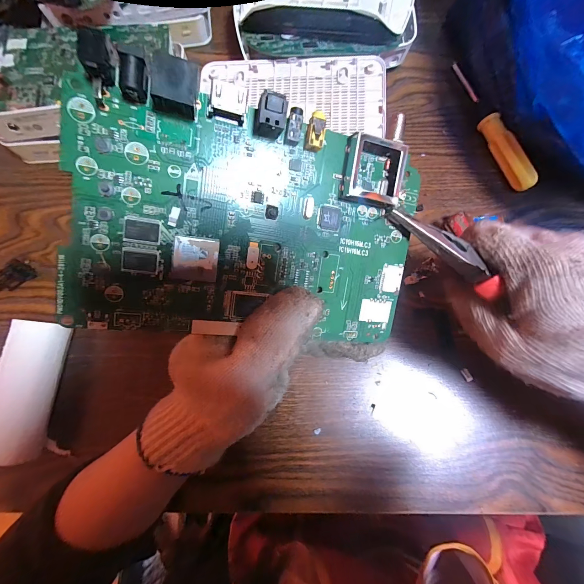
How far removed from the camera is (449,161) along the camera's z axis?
290 mm

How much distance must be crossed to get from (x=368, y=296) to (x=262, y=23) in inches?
11.89

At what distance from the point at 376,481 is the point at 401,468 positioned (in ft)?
0.075

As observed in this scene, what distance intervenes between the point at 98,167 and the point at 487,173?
0.331 metres

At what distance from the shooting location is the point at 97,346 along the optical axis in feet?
0.869

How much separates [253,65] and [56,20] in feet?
0.682

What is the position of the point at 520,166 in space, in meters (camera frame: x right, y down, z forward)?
(0.214, -0.118, 0.265)

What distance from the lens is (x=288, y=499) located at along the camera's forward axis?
0.228 m

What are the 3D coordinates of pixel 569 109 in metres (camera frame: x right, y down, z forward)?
(0.203, -0.133, 0.206)

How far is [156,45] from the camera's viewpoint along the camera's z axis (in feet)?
0.938

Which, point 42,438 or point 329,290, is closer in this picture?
point 329,290

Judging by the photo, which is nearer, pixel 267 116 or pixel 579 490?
pixel 267 116

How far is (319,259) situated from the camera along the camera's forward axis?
147mm

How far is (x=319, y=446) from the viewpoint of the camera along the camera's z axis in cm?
23.4

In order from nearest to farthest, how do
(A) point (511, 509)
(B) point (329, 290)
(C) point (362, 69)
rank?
(B) point (329, 290)
(A) point (511, 509)
(C) point (362, 69)

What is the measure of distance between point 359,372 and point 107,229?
21.2 cm

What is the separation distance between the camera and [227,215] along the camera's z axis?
0.426ft

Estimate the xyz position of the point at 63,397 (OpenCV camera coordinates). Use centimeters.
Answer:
(-20.3, 9.4, 25.1)

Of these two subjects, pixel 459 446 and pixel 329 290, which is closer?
pixel 329 290

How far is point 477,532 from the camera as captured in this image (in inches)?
12.59

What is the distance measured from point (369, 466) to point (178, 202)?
238mm

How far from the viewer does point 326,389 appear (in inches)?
9.55

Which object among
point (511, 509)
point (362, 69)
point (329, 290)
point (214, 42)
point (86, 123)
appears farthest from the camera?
point (214, 42)
